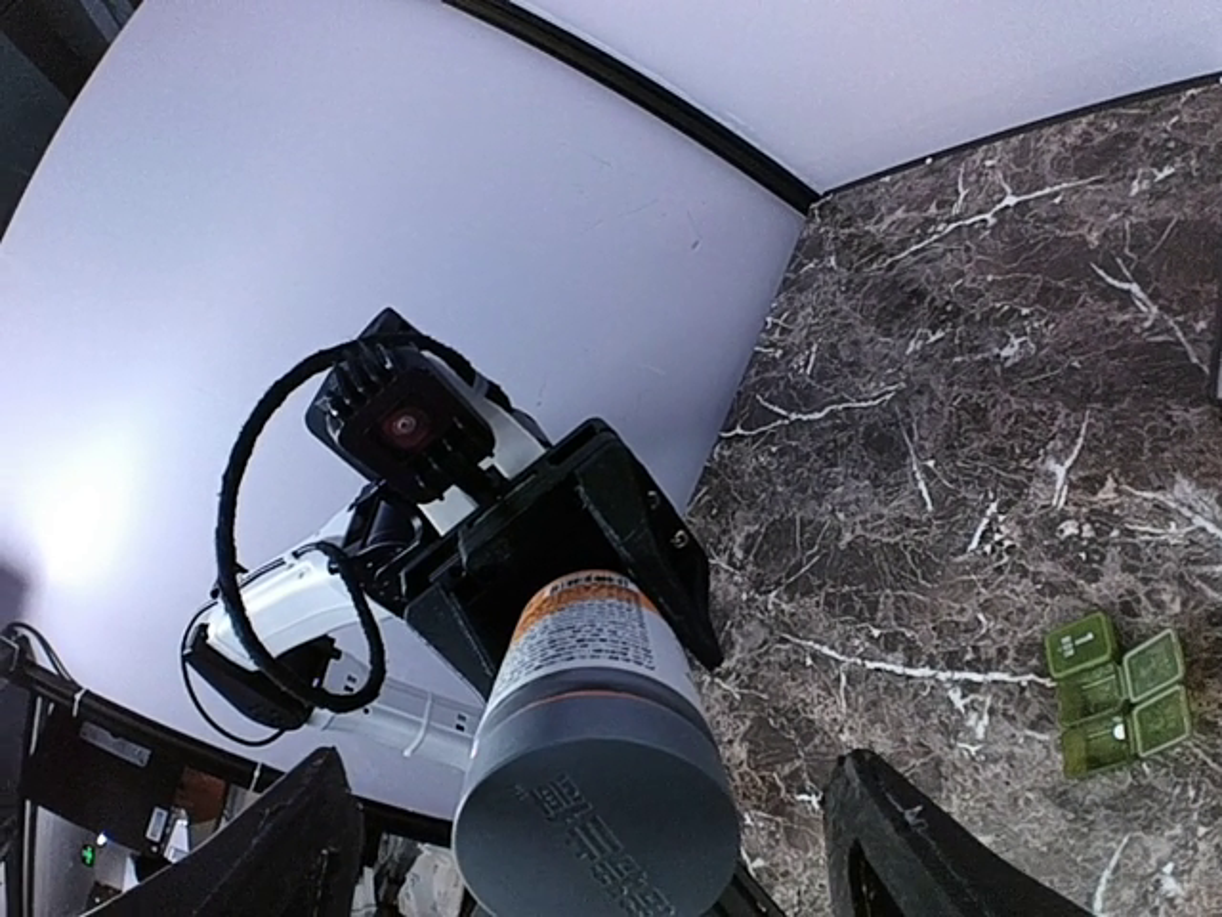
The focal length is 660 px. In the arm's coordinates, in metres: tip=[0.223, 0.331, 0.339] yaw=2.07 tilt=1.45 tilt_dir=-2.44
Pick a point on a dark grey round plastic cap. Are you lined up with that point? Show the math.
Dark grey round plastic cap: at (596, 810)
Spot straight below the gripper: (626, 798)
Gap right in the image ≈ -0.005 m
Gap up in the image ≈ -0.002 m
Image right, in the arm's axes = (cos(yaw), sin(yaw)) = (cos(2.07), sin(2.07)) = (-0.479, 0.878)
Image up, in the arm's axes = (-sin(yaw), cos(yaw)) = (-0.878, -0.479)
Move = gap right × image right + gap up × image up = -0.005 × (-0.479, 0.878) + (-0.002) × (-0.878, -0.479) = (0.004, -0.003) m
New position = tip + move = (0.223, 0.331) + (0.004, -0.003) = (0.227, 0.328) m
Length of the move = √(0.004² + (-0.003)²) = 0.005 m
Lined up (within 0.02 m)? 0.005 < 0.02, so yes
